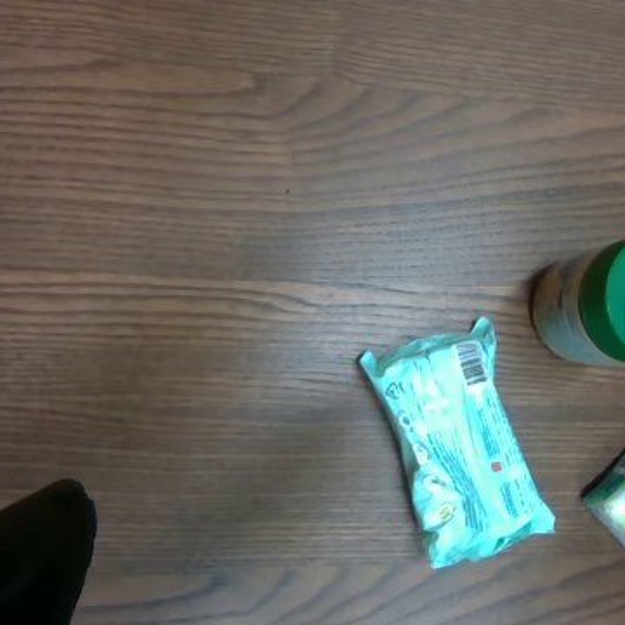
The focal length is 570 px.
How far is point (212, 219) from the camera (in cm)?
32.1
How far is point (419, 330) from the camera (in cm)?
33.9
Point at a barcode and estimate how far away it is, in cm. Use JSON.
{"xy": [467, 349], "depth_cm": 32.1}
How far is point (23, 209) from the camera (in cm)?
30.2
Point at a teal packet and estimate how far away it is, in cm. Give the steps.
Location: (480, 504)
Opposite edges: (424, 339), (494, 554)
Size in the image = √((494 - 424)² + (554 - 339)²) = 226 px
Actual size ≈ 12.6 cm
Distance from the camera = focal length · actual size / size in the image = 570 · 12.6 / 226 = 31.8 cm
